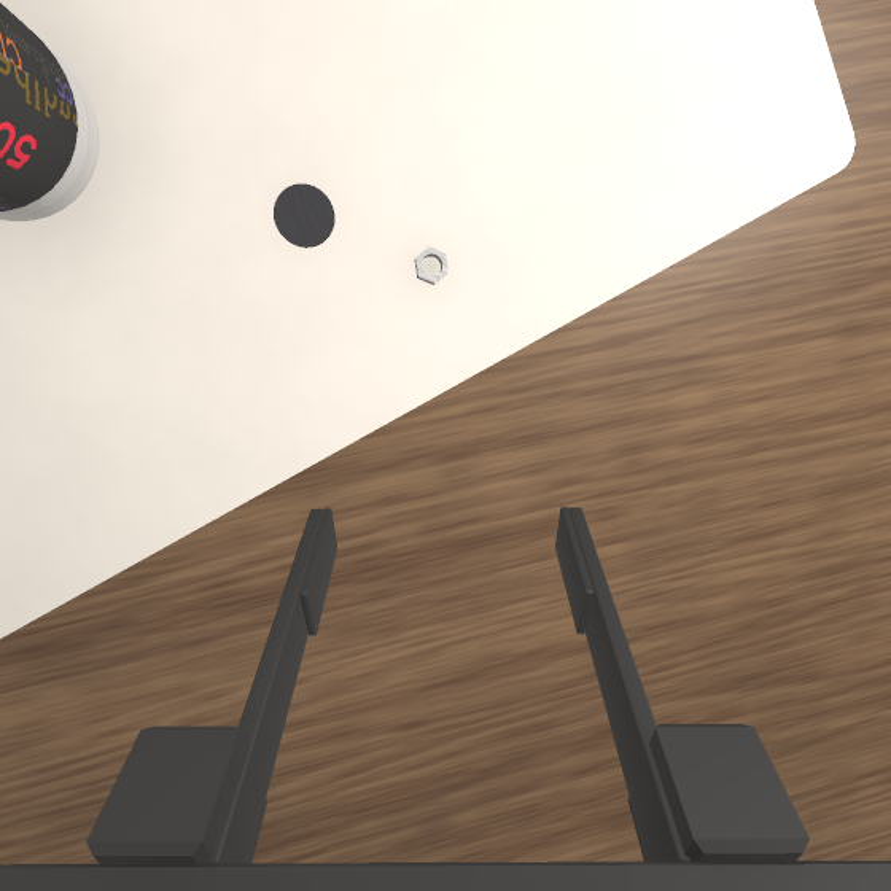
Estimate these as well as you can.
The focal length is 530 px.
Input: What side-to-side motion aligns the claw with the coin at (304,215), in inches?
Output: 2.2 inches to the left
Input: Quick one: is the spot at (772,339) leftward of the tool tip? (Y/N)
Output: N
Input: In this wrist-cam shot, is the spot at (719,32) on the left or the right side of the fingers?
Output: right
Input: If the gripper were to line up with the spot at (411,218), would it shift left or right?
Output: left
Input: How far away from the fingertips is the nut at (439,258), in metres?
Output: 0.140 metres
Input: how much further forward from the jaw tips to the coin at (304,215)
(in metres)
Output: 0.141 metres
